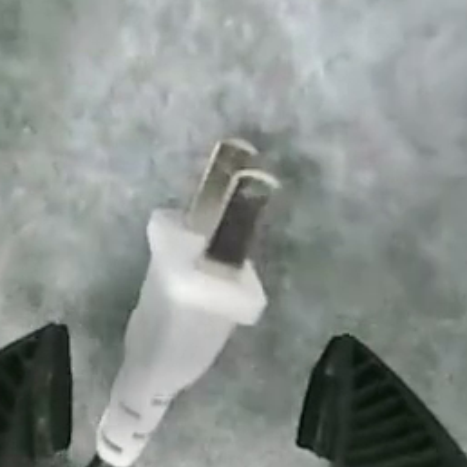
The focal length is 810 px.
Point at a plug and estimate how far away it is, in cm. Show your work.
Pixel: (203, 286)
Endpoints: (140, 294), (254, 322)
Size in the image = √((254 − 140)² + (322 − 294)²) = 117 px
True size ≈ 1.8 cm
Distance from the camera = focal length × true size ÷ size in the image = 810 × 1.8 ÷ 117 = 12.5 cm
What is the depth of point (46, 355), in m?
0.12
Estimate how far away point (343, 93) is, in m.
0.12
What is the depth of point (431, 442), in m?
0.10
